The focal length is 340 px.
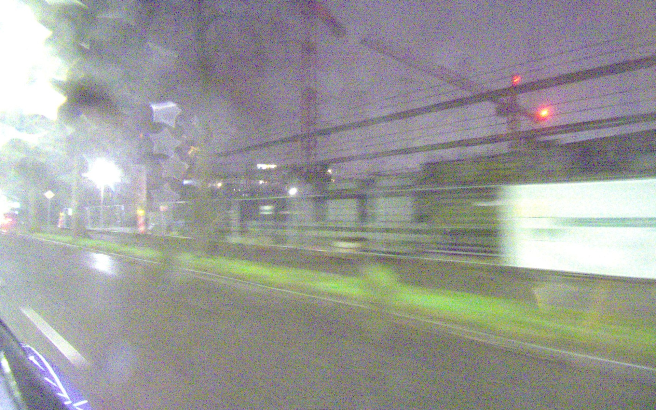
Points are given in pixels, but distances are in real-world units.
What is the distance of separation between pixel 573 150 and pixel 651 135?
166 feet

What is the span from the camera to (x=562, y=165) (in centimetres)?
1559

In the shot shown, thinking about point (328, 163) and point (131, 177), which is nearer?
point (328, 163)

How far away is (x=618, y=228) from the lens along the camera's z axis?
6310 millimetres

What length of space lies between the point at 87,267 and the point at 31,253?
292 inches

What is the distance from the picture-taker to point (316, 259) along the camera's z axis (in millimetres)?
10659

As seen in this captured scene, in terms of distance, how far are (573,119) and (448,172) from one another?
5761 millimetres

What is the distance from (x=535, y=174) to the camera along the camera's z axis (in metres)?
15.4

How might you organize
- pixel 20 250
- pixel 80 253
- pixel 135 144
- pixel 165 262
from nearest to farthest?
pixel 165 262, pixel 80 253, pixel 20 250, pixel 135 144

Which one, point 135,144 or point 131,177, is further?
point 131,177

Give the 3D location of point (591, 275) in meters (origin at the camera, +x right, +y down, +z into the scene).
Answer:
(5.27, 1.36, 6.68)

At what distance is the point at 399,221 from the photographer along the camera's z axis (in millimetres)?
19994

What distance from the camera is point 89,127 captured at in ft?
60.9

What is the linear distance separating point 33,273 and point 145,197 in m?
48.7

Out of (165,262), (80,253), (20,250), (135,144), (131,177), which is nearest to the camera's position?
(165,262)

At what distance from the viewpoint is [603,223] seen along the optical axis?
254 inches

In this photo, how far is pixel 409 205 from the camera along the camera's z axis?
19.5 meters

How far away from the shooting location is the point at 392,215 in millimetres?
20266

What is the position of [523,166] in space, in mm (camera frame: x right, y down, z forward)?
(9225, -1661, 15653)

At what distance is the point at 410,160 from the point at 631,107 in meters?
9.24

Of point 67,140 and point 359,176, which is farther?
point 67,140

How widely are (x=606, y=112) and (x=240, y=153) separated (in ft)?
78.1

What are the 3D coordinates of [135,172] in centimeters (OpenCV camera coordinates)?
(-3073, -501, 5603)
